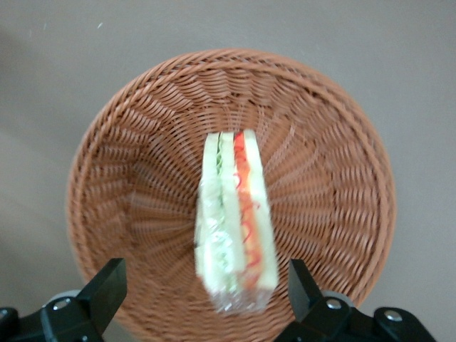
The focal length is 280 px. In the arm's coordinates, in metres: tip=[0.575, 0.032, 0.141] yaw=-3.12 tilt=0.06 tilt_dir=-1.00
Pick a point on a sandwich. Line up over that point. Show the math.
Sandwich: at (235, 220)
Where the gripper would land: (212, 250)
Error right in the picture ≈ 0.015 m
Error up in the picture ≈ 0.016 m
Picture right, in the arm's axes = (cos(yaw), sin(yaw)) = (cos(-3.12), sin(-3.12)) = (-1.000, -0.022)
Picture up, in the arm's axes = (-sin(yaw), cos(yaw)) = (0.022, -1.000)
Move = error right × picture right + error up × picture up = 0.015 × (-1.000, -0.022) + 0.016 × (0.022, -1.000) = (-0.015, -0.016) m
New position = tip + move = (0.575, 0.032) + (-0.015, -0.016) = (0.560, 0.016) m
Length of the move = √((-0.015)² + (-0.016)²) = 0.022 m
Already lined up (within 0.02 m)? 0.022 ≥ 0.02, so no
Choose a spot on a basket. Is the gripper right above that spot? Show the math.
Basket: at (128, 164)
Where the gripper would land: (212, 250)
Error right in the picture ≈ -0.092 m
Error up in the picture ≈ 0.050 m
Picture right, in the arm's axes = (cos(yaw), sin(yaw)) = (cos(-3.12), sin(-3.12)) = (-1.000, -0.022)
Picture up, in the arm's axes = (-sin(yaw), cos(yaw)) = (0.022, -1.000)
Move = error right × picture right + error up × picture up = -0.092 × (-1.000, -0.022) + 0.050 × (0.022, -1.000) = (0.093, -0.048) m
New position = tip + move = (0.575, 0.032) + (0.093, -0.048) = (0.668, -0.016) m
Length of the move = √(0.093² + (-0.048)²) = 0.105 m
Lined up (within 0.02 m)? 0.105 ≥ 0.02, so no
